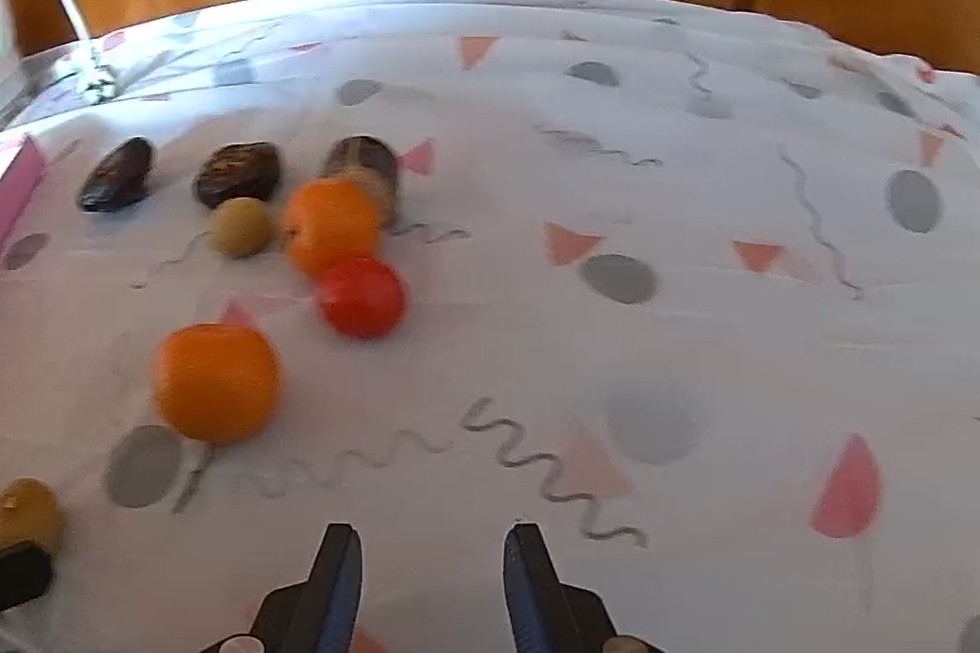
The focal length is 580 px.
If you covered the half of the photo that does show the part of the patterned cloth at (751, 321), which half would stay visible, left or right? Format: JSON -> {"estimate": "left"}
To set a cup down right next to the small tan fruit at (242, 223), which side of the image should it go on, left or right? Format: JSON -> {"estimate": "left"}
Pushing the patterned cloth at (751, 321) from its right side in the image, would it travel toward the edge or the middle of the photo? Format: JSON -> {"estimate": "the middle"}
